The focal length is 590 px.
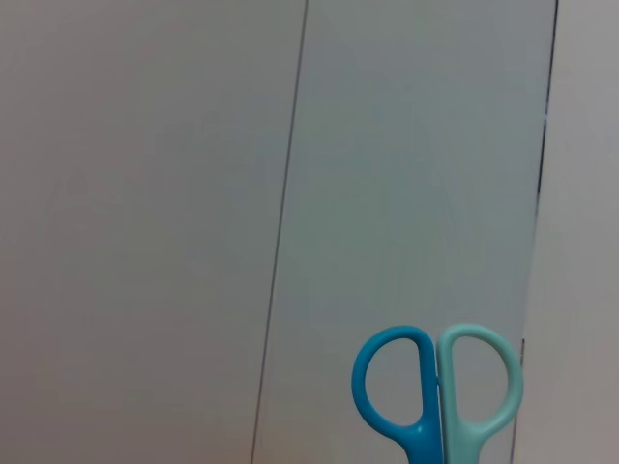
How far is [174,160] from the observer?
0.330 metres

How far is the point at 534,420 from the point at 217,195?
50.7 centimetres

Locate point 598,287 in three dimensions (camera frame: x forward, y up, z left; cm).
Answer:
(64.2, -5.7, -31.8)

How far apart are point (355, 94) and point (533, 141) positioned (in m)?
0.329

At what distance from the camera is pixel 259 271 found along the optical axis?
38.1 centimetres

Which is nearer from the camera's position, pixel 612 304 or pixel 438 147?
pixel 438 147

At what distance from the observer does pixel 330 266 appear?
1.420 feet

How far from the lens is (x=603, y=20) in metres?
0.666

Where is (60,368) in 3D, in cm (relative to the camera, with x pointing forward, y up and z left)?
(28.8, -6.5, 11.7)

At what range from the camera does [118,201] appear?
1.004ft

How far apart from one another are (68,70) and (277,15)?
15.0 centimetres

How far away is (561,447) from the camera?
0.651 m

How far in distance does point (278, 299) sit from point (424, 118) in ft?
0.736

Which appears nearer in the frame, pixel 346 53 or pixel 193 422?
pixel 193 422

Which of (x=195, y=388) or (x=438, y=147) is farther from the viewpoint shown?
(x=438, y=147)

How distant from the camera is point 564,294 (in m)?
0.665

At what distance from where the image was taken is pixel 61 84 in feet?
0.925
